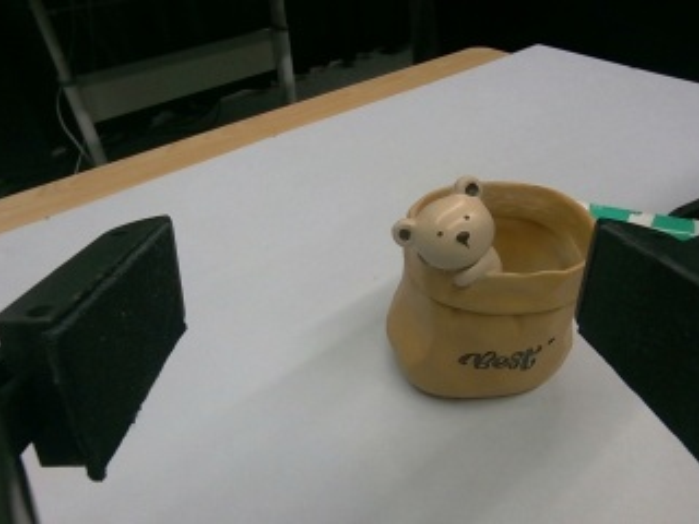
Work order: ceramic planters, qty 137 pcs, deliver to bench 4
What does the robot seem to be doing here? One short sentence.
It looks to be approaching the tan pot with its gripper open, probably to grasp it.
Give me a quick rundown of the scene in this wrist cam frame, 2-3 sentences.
A tan sack-shaped pot with a small bear figure on its rim sits on a white surface with a light wood edge behind it. Two dark gripper jaws come in from the left and right, and something green and white is partly hidden behind the right jaw. The background is dark, with what looks like a pale frame at the upper left.
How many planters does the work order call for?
137 pcs
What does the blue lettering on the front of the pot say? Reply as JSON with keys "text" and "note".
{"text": "Best", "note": "The lettering is black, not blue."}
Distance between the surface at (x=217, y=287) and the surface at (x=555, y=300) please
19.4 cm
